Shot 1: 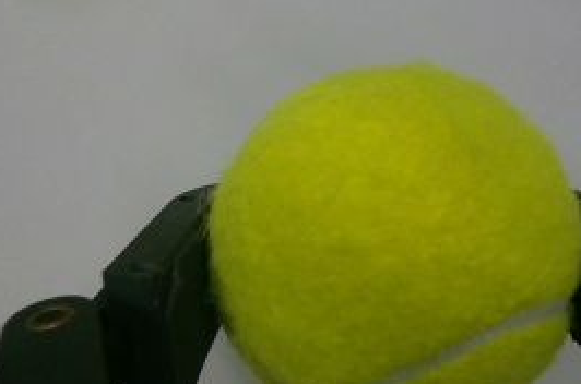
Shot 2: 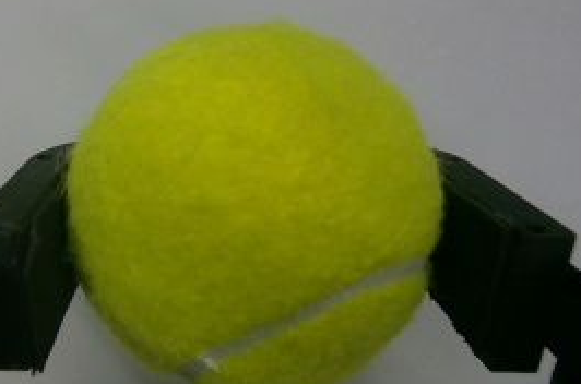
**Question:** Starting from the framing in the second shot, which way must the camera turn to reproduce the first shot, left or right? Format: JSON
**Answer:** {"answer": "left"}

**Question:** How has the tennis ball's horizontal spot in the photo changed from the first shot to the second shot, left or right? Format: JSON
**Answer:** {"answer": "left"}

